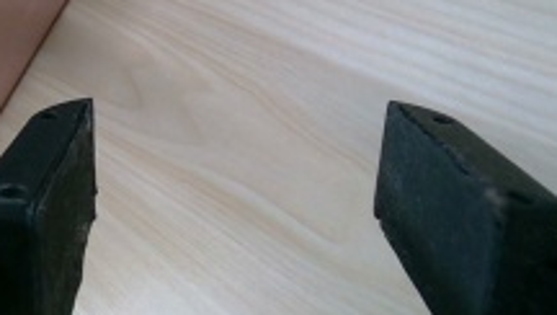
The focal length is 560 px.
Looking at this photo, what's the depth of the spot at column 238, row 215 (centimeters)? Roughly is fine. Roughly 23 cm.
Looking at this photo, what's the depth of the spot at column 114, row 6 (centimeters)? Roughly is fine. Roughly 29 cm.
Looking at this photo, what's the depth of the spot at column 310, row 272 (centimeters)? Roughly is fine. Roughly 21 cm.
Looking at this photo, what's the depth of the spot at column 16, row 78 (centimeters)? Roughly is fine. Roughly 30 cm.
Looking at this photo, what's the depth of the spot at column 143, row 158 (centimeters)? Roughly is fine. Roughly 25 cm.
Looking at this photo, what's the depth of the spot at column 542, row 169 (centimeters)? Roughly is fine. Roughly 19 cm.
